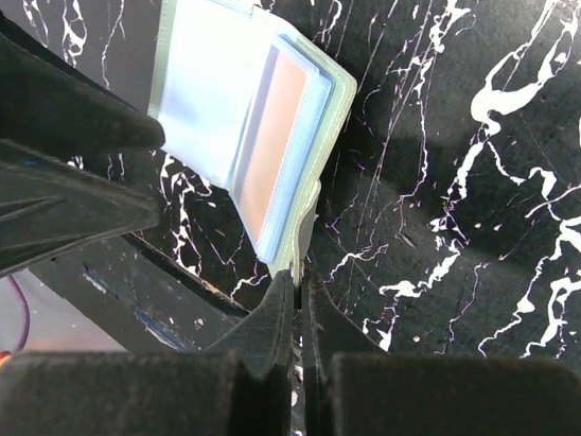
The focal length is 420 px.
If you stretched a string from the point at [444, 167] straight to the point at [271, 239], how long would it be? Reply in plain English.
Taking depth into account, the point at [444, 167] and the point at [271, 239] are 9 cm apart.
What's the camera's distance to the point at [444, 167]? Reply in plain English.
The picture puts the point at [444, 167] at a depth of 19 cm.
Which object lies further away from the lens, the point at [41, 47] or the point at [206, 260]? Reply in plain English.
Of the pair the point at [41, 47] and the point at [206, 260], the one farther out is the point at [206, 260].
